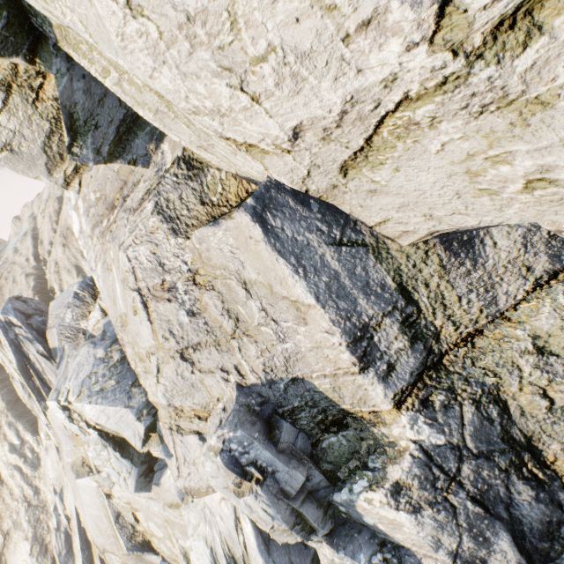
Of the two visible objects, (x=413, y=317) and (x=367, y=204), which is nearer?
(x=367, y=204)

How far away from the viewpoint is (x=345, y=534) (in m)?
7.28

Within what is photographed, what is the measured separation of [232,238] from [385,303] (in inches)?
140

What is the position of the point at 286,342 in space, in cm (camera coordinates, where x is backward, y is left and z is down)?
(-677, -12, 145)

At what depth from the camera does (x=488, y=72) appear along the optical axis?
2.62 m

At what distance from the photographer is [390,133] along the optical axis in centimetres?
371

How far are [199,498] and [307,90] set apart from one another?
12.1 meters

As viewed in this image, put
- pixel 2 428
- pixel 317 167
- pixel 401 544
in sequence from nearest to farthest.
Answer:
pixel 317 167, pixel 401 544, pixel 2 428

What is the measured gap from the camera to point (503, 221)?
3.89 m

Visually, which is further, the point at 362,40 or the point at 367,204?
the point at 367,204

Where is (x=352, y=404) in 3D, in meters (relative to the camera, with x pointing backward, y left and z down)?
(-6.49, -1.61, 2.83)

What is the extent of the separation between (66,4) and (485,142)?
5979 millimetres

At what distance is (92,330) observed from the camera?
12.0 meters

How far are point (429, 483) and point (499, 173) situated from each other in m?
6.24

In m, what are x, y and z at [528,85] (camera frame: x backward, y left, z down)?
(-2.61, -2.28, -1.83)

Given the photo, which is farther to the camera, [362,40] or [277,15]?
[277,15]

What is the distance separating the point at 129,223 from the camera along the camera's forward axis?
8234mm

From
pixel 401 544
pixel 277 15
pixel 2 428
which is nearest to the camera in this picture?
pixel 277 15

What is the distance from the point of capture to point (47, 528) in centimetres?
1859

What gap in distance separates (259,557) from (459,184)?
1037 cm

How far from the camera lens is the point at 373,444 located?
6535mm

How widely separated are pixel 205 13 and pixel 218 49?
0.35 metres

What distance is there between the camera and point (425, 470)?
6.00 m
